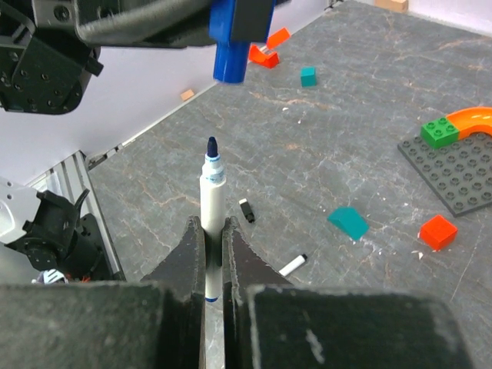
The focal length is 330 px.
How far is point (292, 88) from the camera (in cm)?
63.0
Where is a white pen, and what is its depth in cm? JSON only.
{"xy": [213, 174], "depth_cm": 11.0}
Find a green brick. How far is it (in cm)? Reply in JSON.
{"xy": [440, 134], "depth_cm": 42.6}
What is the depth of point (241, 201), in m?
0.50
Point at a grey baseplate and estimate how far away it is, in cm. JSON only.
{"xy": [455, 167], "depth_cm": 41.2}
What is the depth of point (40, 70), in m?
0.23
